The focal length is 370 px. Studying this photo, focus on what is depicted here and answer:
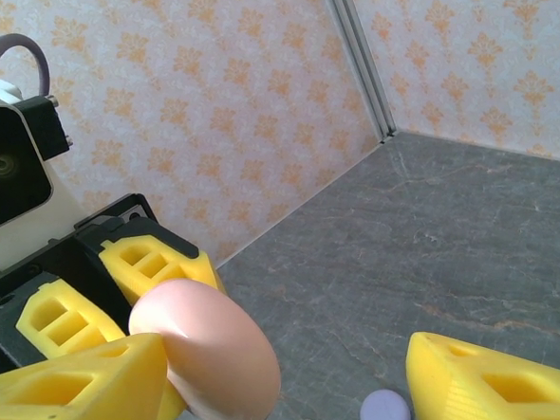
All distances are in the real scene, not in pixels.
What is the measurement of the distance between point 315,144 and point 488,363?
0.796 m

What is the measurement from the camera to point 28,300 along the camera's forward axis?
0.126m

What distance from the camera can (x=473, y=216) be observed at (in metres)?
0.531

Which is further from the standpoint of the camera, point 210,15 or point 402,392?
point 210,15

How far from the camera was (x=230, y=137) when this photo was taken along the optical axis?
759mm

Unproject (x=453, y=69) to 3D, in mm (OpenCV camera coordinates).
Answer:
(303, -246, 640)

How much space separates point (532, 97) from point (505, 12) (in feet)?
0.423

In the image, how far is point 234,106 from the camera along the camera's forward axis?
74.5 centimetres

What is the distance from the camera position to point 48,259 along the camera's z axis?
151 millimetres

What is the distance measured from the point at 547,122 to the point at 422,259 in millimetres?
288

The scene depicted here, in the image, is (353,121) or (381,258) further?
(353,121)

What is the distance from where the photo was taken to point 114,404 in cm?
6.8

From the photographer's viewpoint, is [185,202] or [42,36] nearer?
[42,36]

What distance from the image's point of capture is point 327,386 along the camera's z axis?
1.419 ft

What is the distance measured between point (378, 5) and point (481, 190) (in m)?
0.405

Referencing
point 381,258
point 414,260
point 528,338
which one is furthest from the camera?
point 381,258

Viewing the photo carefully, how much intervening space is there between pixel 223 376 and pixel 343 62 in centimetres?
82.3

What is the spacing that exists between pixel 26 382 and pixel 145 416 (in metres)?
0.026

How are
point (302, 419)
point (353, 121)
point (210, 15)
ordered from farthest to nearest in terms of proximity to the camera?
1. point (353, 121)
2. point (210, 15)
3. point (302, 419)

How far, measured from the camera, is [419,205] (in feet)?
1.987

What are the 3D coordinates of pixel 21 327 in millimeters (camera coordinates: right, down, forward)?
(-81, 37, 117)

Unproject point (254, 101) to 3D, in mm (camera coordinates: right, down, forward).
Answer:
(-51, -221, 759)

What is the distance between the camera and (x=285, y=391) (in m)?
0.453
